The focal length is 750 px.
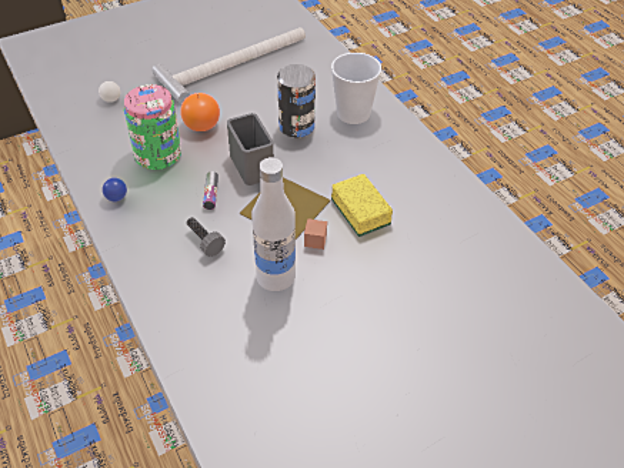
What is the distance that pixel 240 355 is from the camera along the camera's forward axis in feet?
3.47

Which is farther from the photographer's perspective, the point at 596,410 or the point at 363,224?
the point at 363,224

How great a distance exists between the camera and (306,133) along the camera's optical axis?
1.35m

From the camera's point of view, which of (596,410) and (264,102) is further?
(264,102)

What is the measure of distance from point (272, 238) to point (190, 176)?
312 millimetres

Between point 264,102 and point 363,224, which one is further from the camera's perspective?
point 264,102

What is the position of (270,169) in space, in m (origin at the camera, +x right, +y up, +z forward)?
(-0.054, 0.084, 0.973)

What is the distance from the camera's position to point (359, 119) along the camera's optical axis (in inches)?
54.16

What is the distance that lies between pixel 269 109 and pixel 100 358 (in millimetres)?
958

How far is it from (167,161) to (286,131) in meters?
0.22

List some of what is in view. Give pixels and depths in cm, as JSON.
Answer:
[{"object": "can", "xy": [296, 100], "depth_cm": 128.8}, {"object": "bin", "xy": [250, 139], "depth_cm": 132.1}, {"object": "block", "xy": [316, 234], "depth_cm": 116.4}, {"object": "hammer", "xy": [222, 63], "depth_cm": 147.1}]

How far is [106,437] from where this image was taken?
6.148ft

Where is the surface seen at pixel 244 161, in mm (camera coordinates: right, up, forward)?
(-111, 119, 1238)

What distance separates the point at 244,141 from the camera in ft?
4.33

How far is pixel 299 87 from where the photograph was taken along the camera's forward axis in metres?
1.27

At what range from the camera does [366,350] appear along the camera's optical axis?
3.496 feet

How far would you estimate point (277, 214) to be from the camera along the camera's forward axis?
1018mm

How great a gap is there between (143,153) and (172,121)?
7.6 centimetres
